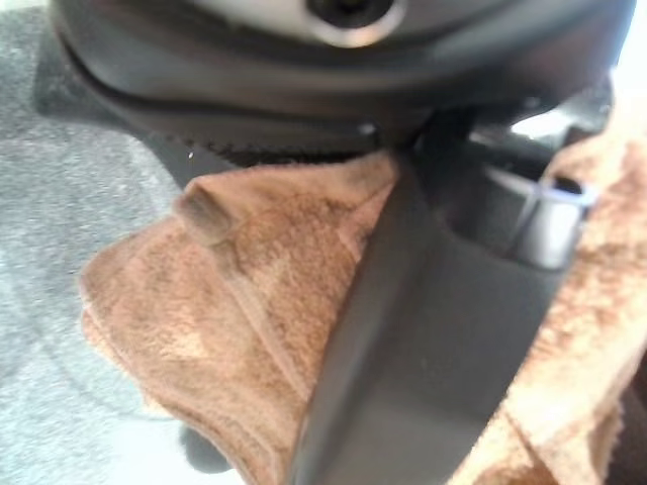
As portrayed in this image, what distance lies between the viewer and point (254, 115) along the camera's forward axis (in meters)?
0.067

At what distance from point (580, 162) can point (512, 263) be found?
0.025m

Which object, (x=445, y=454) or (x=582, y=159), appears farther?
(x=445, y=454)

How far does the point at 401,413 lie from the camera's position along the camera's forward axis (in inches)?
3.12

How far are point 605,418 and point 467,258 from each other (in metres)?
0.080

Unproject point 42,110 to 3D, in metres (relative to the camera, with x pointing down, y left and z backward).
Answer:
(-0.067, 0.139, -0.140)

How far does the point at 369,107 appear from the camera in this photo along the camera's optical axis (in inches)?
2.52

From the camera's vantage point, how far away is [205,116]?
0.069 metres

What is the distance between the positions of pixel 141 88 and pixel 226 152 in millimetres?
21

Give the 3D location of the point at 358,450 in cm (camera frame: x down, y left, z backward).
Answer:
(5.6, -0.5, -8.7)

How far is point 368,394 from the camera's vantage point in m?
0.078

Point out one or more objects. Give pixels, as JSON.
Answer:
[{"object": "cloth", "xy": [252, 303]}]

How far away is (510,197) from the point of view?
0.062m

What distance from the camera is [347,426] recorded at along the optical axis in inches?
3.35

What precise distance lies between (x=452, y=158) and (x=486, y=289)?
0.030 meters

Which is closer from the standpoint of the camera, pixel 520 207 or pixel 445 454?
pixel 520 207

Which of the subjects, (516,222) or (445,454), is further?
(445,454)

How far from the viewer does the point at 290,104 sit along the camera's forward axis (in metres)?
0.064
